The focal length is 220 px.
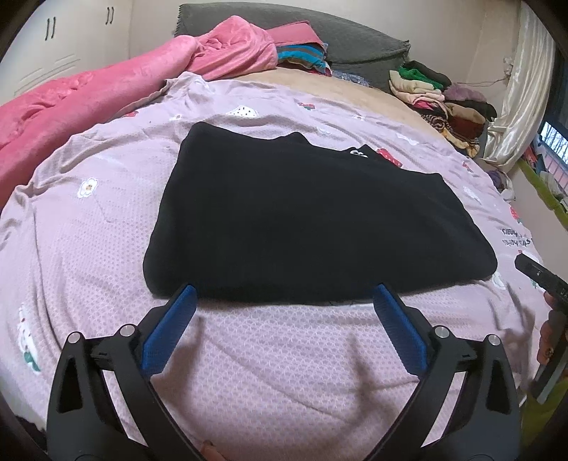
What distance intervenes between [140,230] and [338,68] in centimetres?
200.6

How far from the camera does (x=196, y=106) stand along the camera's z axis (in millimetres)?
402

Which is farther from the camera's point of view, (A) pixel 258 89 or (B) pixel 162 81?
(A) pixel 258 89

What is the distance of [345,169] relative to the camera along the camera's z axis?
0.282 meters

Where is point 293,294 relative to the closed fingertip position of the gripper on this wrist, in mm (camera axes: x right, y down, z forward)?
(7, 13, 18)

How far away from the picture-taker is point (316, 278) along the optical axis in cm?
16.1

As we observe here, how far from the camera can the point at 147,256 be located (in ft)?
0.450

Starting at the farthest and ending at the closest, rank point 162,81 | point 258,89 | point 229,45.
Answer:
1. point 229,45
2. point 258,89
3. point 162,81

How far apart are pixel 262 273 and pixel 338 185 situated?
148 millimetres

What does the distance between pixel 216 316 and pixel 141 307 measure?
54mm

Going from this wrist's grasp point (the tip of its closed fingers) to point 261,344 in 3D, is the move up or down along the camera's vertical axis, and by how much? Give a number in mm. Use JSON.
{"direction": "down", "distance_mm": 41}

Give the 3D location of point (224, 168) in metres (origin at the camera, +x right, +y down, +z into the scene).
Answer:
(-0.063, -0.061, 0.222)

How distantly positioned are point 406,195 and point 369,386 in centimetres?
24.0

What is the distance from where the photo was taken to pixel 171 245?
14.9 centimetres

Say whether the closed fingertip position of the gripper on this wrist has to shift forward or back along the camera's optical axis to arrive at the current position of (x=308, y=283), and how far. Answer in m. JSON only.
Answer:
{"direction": "forward", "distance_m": 0.027}

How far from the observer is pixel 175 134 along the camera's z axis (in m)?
0.265

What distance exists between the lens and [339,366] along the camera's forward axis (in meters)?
0.120

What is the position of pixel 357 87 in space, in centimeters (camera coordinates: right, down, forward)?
(50.3, -94.1, 120.6)

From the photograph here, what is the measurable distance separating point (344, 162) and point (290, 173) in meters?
0.100

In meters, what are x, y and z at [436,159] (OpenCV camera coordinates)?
(0.426, -0.185, 0.482)

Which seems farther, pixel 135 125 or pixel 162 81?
pixel 162 81

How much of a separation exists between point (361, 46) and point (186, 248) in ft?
7.016

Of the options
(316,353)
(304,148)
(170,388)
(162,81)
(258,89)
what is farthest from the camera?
(258,89)

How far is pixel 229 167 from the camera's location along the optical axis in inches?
8.81

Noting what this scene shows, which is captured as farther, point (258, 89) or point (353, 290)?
point (258, 89)

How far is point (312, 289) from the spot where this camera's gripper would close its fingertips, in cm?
3.4

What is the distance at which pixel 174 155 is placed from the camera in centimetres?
24.7
